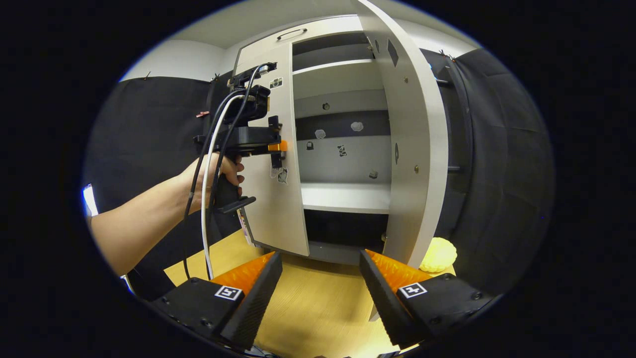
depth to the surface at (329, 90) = 50.7 centimetres
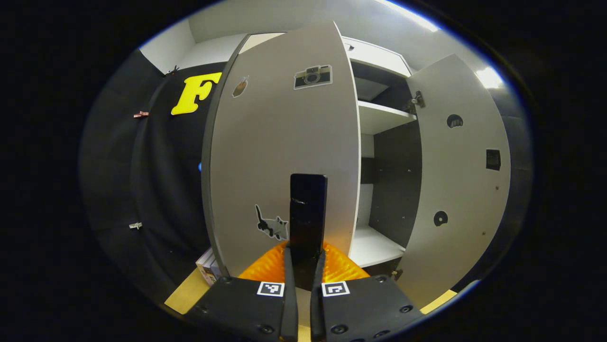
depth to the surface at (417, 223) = 27.3 centimetres
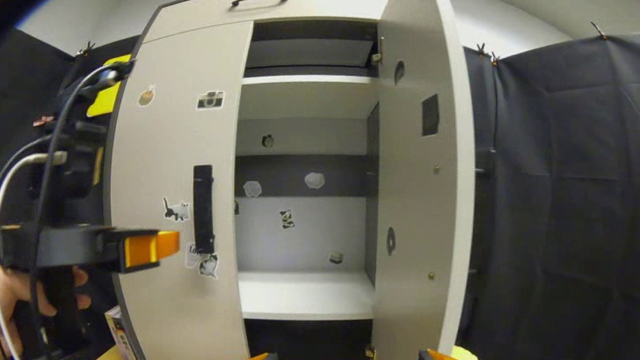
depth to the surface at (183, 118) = 34.2 centimetres
